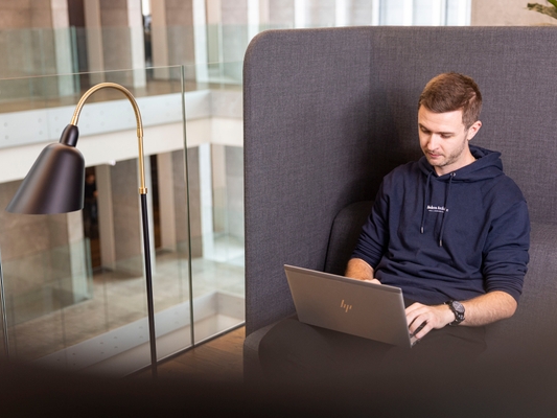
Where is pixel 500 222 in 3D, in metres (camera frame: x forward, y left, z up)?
(1.80, -0.59, -0.04)

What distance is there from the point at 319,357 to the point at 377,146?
2.99ft

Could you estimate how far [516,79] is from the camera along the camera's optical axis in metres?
2.03

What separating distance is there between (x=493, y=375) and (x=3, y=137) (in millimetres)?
4348

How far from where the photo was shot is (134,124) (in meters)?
4.66

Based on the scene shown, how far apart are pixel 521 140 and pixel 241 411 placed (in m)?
1.98

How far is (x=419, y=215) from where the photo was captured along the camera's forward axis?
1.94 meters

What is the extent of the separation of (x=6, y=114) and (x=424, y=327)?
274 centimetres

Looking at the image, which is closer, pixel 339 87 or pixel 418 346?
pixel 418 346

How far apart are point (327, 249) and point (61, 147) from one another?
1096 mm

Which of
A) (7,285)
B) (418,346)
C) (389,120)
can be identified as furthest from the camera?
(7,285)

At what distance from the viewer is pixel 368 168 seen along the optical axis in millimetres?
2353

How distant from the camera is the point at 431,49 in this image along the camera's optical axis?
219 centimetres

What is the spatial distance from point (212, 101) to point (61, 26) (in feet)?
10.8

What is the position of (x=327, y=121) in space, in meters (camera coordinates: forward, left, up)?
(2.13, -0.16, 0.28)

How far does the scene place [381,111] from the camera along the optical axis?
2310mm

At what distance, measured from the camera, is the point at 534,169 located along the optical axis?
6.70ft

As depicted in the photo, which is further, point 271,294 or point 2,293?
point 2,293

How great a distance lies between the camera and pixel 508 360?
0.27 meters

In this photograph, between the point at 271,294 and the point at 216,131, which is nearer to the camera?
the point at 271,294

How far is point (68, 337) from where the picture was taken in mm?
3591

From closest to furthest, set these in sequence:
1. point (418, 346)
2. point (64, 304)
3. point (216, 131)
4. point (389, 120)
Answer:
point (418, 346) → point (389, 120) → point (64, 304) → point (216, 131)

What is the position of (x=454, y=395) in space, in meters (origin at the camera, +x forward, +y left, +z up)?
(0.26, -0.07, -0.07)
